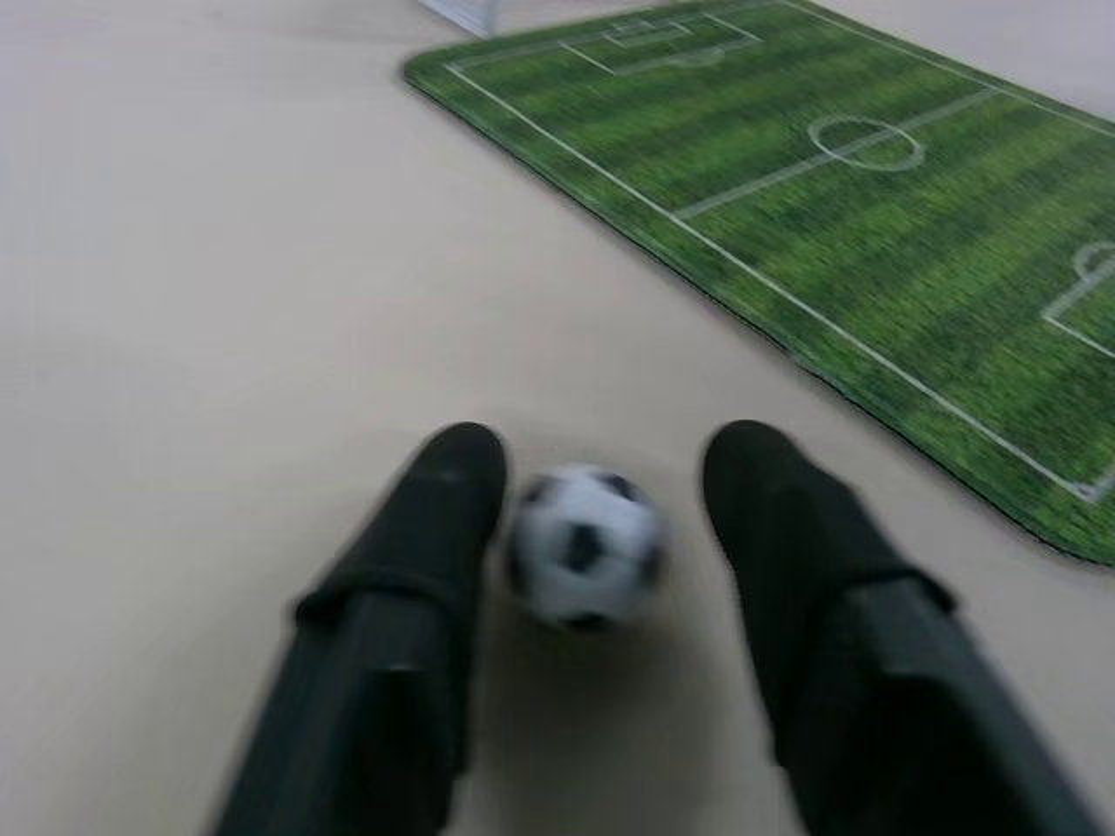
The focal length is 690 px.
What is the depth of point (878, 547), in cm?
8.0
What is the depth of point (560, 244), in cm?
16.2
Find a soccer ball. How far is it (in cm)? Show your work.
Location: (586, 556)
Opposite edges: (567, 625), (606, 470)
Size in pixels = √((606 - 567)² + (625 - 470)²) = 160 px
Actual size ≈ 2.4 cm
Depth = focal length × actual size / size in pixels = 690 × 2.4 / 160 = 10.3 cm
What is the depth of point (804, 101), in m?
0.226
